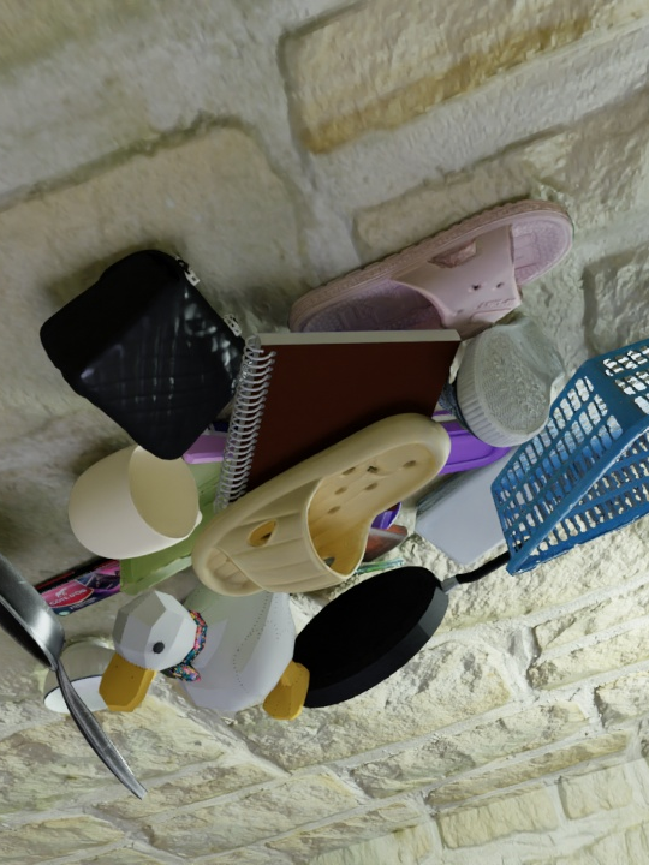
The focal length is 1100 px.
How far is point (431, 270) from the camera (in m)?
0.855
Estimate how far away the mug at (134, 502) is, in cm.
103.0
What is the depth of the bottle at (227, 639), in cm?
133.0
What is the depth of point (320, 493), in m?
0.894
